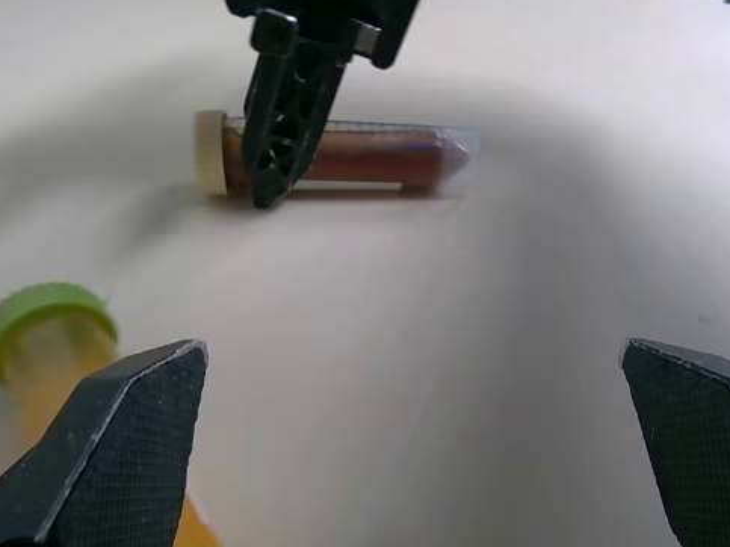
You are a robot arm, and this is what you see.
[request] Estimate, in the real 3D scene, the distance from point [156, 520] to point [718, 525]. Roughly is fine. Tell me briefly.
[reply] It comes to 0.07 meters.
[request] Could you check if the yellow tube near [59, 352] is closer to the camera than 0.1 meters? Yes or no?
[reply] No
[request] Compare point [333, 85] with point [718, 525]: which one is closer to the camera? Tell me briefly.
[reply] It's point [718, 525].
